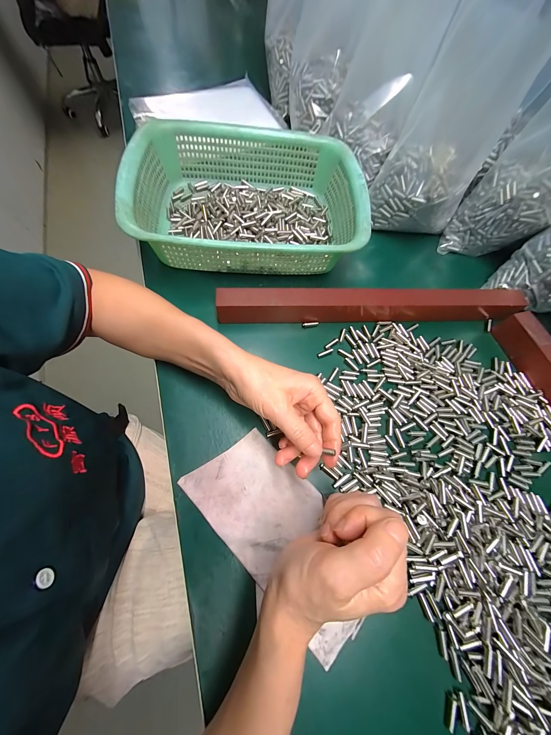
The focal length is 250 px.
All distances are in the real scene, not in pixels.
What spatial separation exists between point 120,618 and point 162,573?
6.6 centimetres

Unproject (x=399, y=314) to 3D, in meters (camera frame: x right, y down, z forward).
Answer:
(0.171, -0.074, 0.343)

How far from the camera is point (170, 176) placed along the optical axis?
371 mm

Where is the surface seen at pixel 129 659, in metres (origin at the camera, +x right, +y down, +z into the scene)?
(-0.161, 0.322, 0.274)

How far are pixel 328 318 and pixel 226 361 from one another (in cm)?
16.9

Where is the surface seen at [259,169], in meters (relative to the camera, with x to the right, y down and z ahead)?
(-0.025, -0.311, 0.391)

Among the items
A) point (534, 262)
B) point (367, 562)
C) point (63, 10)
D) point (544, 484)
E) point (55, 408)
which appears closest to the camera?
point (367, 562)

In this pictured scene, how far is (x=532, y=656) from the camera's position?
207 mm

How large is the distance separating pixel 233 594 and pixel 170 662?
0.18 meters

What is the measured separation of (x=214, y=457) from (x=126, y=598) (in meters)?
0.20

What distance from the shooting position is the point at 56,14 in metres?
1.19

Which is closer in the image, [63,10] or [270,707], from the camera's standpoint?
[270,707]

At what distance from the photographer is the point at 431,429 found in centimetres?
28.3

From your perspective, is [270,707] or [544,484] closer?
[270,707]

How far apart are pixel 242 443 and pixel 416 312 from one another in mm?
292

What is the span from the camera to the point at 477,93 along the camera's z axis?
0.30 meters

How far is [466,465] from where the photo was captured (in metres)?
0.27

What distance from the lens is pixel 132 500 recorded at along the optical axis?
1.129 feet

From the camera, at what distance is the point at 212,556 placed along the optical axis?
8.78 inches

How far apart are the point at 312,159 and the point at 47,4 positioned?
1947 millimetres

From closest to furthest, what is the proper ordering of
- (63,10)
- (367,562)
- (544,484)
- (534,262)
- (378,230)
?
(367,562) → (544,484) → (534,262) → (378,230) → (63,10)

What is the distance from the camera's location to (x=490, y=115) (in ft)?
1.01
